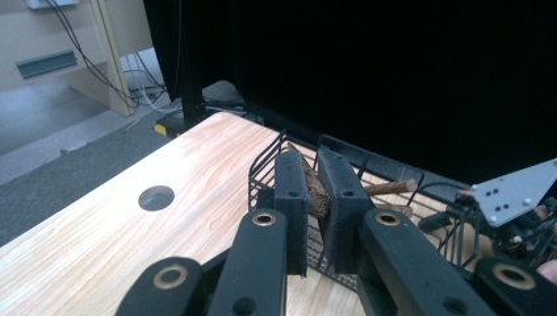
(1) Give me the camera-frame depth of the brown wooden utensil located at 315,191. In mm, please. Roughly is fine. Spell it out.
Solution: Ninety millimetres
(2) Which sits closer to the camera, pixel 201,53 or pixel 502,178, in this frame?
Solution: Pixel 502,178
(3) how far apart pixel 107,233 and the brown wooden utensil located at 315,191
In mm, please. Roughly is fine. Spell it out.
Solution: Three hundred sixty-seven millimetres
